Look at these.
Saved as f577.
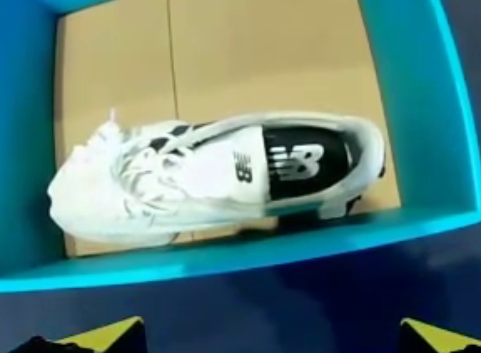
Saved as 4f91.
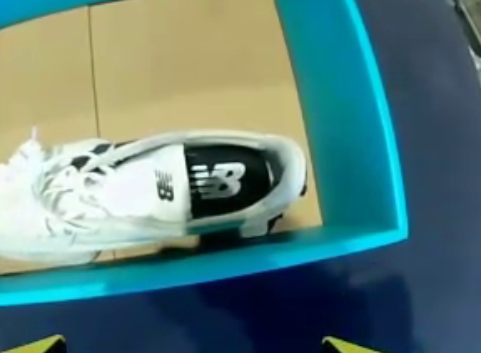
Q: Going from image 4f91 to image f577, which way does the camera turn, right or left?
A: left
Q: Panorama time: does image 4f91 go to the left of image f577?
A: no
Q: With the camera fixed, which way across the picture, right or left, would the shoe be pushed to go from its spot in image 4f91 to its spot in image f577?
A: right
